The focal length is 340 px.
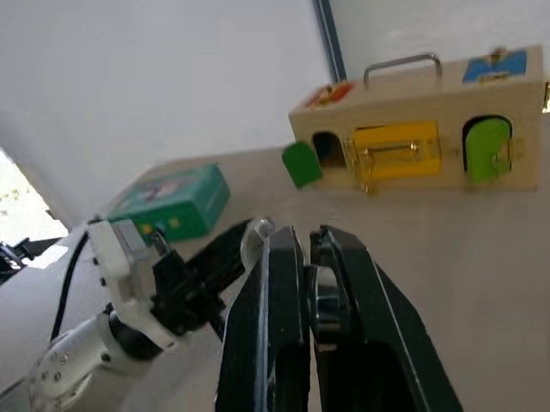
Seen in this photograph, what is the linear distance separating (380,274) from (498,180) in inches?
16.27

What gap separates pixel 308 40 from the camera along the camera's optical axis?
30.97 inches

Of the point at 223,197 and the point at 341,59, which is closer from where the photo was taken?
the point at 223,197

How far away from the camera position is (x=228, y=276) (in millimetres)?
269

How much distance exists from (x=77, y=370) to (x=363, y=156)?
15.44 inches

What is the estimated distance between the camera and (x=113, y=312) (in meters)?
0.265

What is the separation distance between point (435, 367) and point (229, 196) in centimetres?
59.2

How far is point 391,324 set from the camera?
62 millimetres

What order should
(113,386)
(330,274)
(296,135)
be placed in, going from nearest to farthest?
(330,274) < (113,386) < (296,135)

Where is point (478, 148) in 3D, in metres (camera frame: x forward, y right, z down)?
(0.374, 0.230, -0.063)

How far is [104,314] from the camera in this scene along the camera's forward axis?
270 mm

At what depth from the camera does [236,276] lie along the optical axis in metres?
0.272

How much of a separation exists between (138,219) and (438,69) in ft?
1.619

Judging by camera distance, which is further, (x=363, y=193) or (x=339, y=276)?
(x=363, y=193)

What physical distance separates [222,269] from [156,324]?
0.203 feet

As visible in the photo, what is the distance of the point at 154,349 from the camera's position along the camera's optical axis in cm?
26.4

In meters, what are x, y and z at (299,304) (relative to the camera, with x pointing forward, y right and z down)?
(0.064, 0.005, 0.019)

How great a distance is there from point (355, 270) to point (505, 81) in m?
0.384

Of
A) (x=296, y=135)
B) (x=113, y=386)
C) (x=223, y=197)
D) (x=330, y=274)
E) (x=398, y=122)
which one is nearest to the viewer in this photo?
(x=330, y=274)

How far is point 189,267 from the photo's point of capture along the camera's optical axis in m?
0.268

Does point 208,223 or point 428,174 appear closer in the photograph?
point 428,174

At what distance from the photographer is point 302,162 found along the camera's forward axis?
0.511 meters

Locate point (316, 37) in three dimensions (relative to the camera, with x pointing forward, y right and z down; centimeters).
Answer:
(77.9, 10.4, -39.1)
